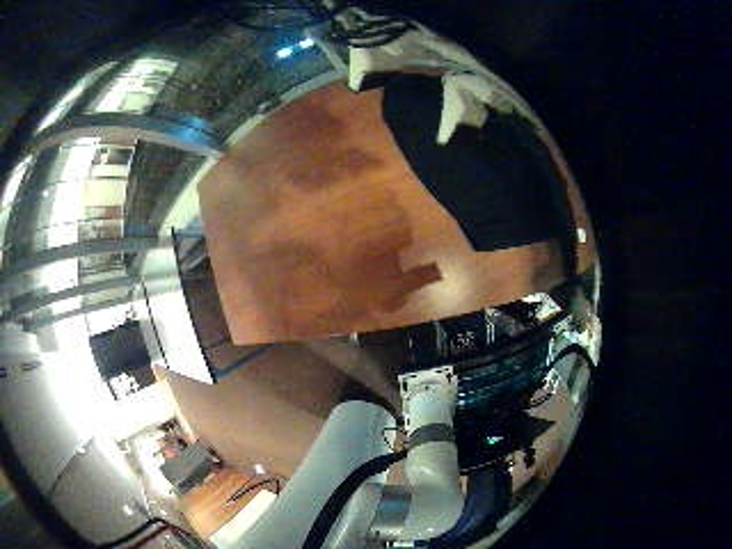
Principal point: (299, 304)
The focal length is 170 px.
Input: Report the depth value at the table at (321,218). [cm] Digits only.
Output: 31.8
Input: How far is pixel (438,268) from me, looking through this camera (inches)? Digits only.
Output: 9.2
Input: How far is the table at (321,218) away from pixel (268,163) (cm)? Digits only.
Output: 21.4
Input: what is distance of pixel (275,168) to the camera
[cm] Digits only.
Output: 33.8
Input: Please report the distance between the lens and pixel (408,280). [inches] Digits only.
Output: 10.4
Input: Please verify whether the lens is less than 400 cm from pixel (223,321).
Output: yes
